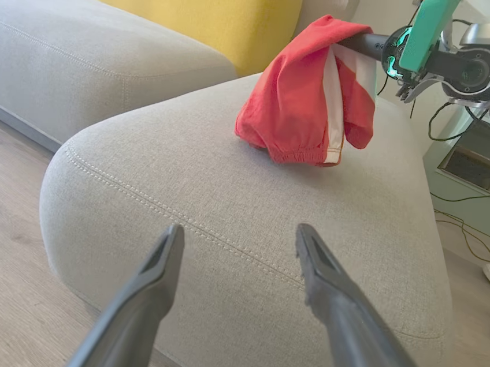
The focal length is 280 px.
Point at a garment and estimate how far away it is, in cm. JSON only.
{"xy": [309, 107], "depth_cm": 31.4}
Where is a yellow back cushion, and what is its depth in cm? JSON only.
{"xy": [245, 27], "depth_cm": 94.7}
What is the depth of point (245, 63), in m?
0.99
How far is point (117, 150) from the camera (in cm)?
34.8
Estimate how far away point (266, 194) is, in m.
0.33
